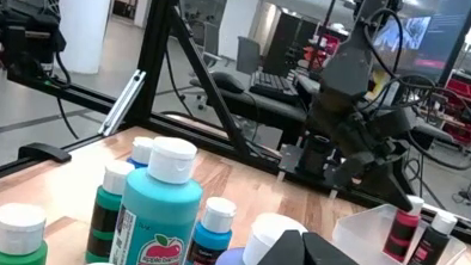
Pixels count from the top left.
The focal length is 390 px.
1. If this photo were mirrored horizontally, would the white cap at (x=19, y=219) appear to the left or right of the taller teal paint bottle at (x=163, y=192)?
right
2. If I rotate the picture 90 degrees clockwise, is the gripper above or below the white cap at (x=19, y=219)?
below
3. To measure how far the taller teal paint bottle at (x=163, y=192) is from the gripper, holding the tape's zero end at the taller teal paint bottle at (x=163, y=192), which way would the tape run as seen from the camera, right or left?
right
